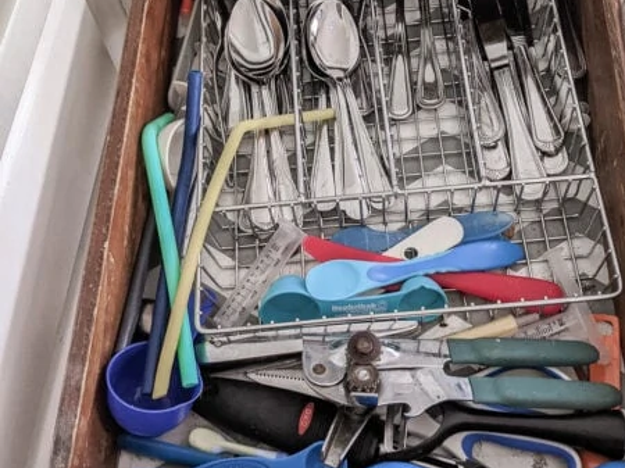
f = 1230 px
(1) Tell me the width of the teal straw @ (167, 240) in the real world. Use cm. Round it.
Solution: 1cm
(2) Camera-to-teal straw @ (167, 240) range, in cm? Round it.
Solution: 81cm
